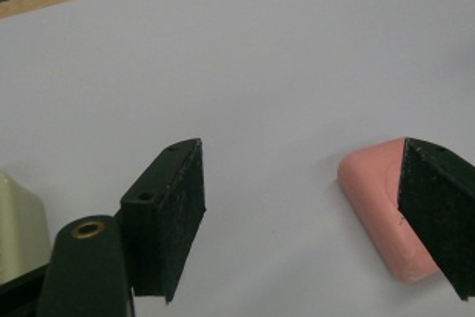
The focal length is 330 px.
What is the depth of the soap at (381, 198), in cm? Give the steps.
Real span ≈ 7.5 cm
Opposite edges: (368, 148), (403, 281)
Span in pixels = √((403 − 368)² + (281 − 148)²) = 138 px
Distance from the camera = focal length × real span ÷ span in pixels = 330 × 7.5 ÷ 138 = 17.9 cm
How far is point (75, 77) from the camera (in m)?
0.267
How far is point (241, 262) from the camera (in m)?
0.184
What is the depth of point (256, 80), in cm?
27.1
